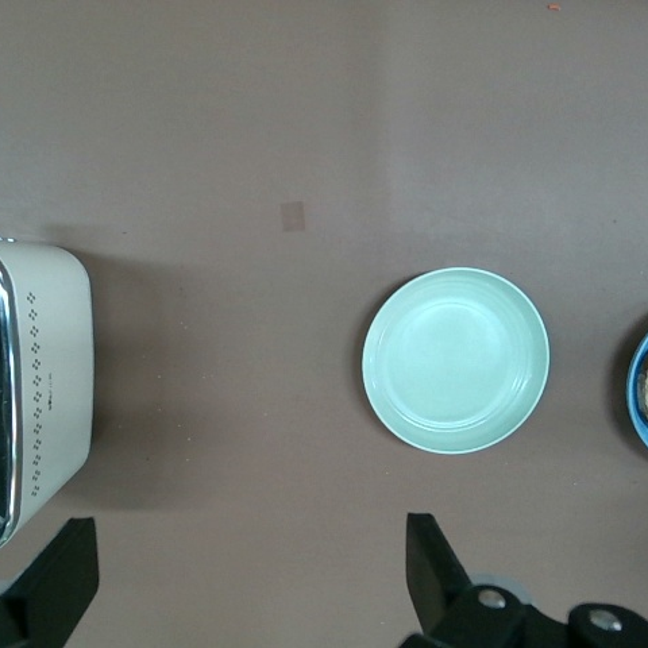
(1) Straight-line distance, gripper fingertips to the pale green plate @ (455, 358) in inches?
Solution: ~17.5 inches
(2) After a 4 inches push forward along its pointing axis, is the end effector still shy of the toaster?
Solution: yep
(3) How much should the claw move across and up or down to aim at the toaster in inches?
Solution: left: 7.6 inches; up: 0.3 inches
